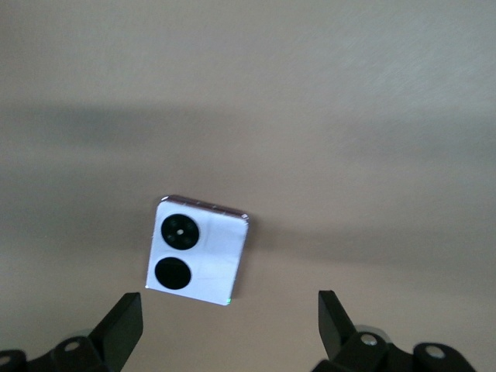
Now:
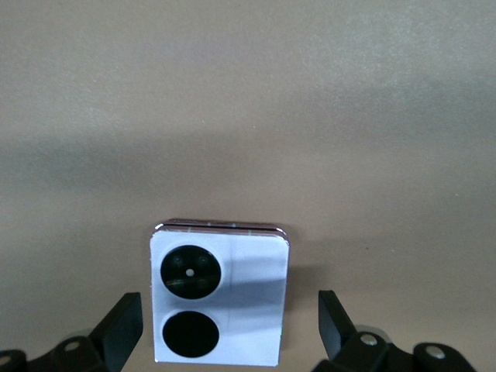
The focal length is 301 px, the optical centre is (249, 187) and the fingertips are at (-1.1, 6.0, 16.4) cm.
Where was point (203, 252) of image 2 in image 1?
[190, 220]
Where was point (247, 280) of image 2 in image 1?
[216, 244]
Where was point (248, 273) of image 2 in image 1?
[217, 239]
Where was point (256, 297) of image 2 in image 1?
[220, 256]
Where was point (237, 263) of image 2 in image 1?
[211, 232]
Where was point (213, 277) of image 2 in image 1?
[194, 237]
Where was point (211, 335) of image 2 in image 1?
[186, 276]
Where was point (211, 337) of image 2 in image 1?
[186, 277]
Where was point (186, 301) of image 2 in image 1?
[174, 250]
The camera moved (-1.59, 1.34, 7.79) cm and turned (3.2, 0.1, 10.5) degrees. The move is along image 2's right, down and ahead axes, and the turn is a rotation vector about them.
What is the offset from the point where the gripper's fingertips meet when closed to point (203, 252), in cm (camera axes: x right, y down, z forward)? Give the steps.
Match in image 1: (190, 220)
Lens distortion: small
Without the rotation = (190, 220) rotated by (-3.2, -0.1, -10.5) degrees = (198, 247)
Parallax in x = 198 - 203 = -5 px, too small to triangulate
Estimated depth ≈ 15.2 cm
Right of the camera = (x - centre x) × depth / focal length = (203 - 249) × 15.2 / 301 = -2.3 cm
Down from the camera = (y - centre y) × depth / focal length = (252 - 187) × 15.2 / 301 = 3.3 cm
From the fingertips = (right, down, depth) - fingertips = (-2.3, 3.3, 15.2) - (-1.1, 6.0, 16.4) = (-1.2, -2.7, -1.2) cm
Would closing now pinch that exact spot? no
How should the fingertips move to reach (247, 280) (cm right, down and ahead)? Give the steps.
Match in image 1: (216, 244)
Lens distortion: small
Without the rotation = (216, 244) rotated by (-3.2, -0.1, -10.5) degrees = (228, 267)
Parallax in x = 228 - 247 = -19 px
Pixels from centre = 228 - 249 = -21 px
Depth = (focal length × move right - pixels from centre × move ahead) / parallax = (301 × (-1.59) - (-21) × 7.79) / (-19) = (-478.59 - (-163.59)) / (-19) = -315 / (-19) = 16.6 cm
Right of the camera = (x - centre x) × depth / focal length = (247 - 249) × 16.6 / 301 = -0.1 cm
Down from the camera = (y - centre y) × depth / focal length = (280 - 187) × 16.6 / 301 = 5.1 cm
From the fingertips = (right, down, depth) - fingertips = (-0.1, 5.1, 16.6) - (-1.1, 6.0, 16.4) = (1.0, -0.9, 0.2) cm
Would closing now pinch that exact spot? yes
